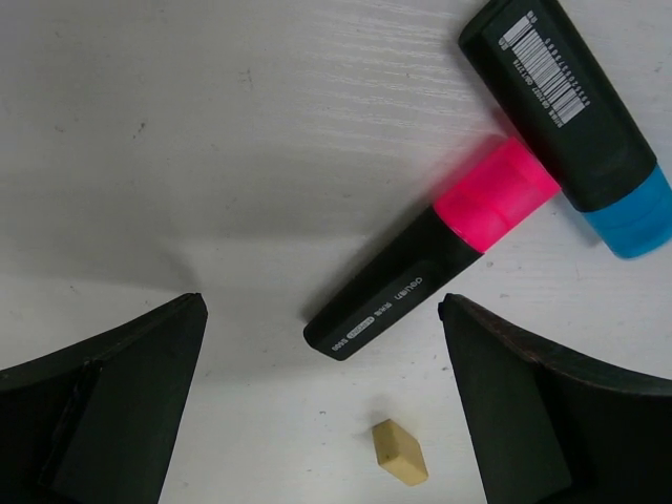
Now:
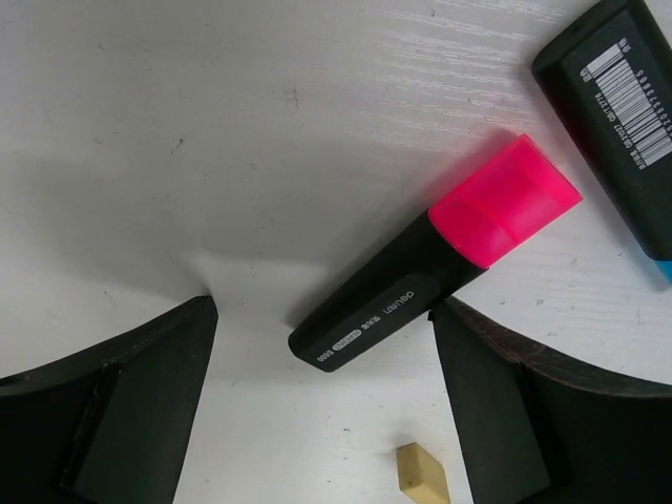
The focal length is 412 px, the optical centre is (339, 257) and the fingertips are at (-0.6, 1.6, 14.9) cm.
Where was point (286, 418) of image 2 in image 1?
[263, 406]
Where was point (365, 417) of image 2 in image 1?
[340, 397]
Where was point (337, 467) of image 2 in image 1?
[316, 454]
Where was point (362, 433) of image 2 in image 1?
[338, 414]
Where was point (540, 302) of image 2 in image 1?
[490, 265]
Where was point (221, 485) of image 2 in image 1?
[201, 486]
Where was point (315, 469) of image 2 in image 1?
[294, 458]
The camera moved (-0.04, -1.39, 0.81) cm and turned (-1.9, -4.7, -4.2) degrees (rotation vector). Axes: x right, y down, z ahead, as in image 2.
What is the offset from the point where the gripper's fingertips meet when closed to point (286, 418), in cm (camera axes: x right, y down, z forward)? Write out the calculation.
Same point in image 1: (263, 406)
Lens distortion: small
Without the rotation = (263, 406) rotated by (1.9, 4.7, 4.2) degrees = (288, 384)
Parallax in y = 384 - 418 = -34 px
Pixels from centre = 384 - 257 = 127 px
Depth = (focal length * move down - pixels from centre * move ahead) / parallax = (412 * (-1.39) - 127 * 0.81) / (-34) = (-572.68 - 102.87) / (-34) = -675.55 / (-34) = 19.9 cm
Right of the camera = (x - centre x) * depth / focal length = (286 - 339) * 19.9 / 412 = -2.6 cm
Down from the camera = (y - centre y) * depth / focal length = (418 - 257) * 19.9 / 412 = 7.8 cm
From the fingertips = (right, down, depth) - fingertips = (-2.6, 7.8, 19.9) - (-0.6, 1.6, 14.9) = (-2.0, 6.2, 5.0) cm
Between the fingers? no
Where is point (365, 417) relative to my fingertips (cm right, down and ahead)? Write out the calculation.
Same point in image 1: (340, 397)
Lens distortion: small
Without the rotation = (340, 397) rotated by (1.9, 4.7, 4.2) degrees = (364, 383)
Parallax in y = 383 - 417 = -34 px
Pixels from centre = 383 - 257 = 126 px
Depth = (focal length * move down - pixels from centre * move ahead) / parallax = (412 * (-1.39) - 126 * 0.81) / (-34) = (-572.68 - 102.06) / (-34) = -674.74 / (-34) = 19.8 cm
Right of the camera = (x - centre x) * depth / focal length = (365 - 339) * 19.8 / 412 = 1.2 cm
Down from the camera = (y - centre y) * depth / focal length = (417 - 257) * 19.8 / 412 = 7.7 cm
From the fingertips = (right, down, depth) - fingertips = (1.2, 7.7, 19.8) - (-0.6, 1.6, 14.9) = (1.8, 6.1, 4.9) cm
Between the fingers? no
